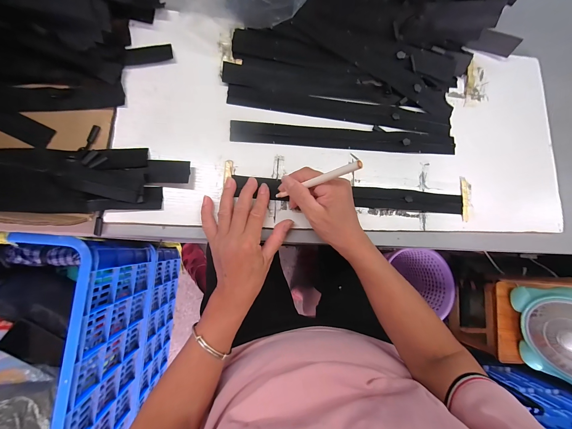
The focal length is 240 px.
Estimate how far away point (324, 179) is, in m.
0.289
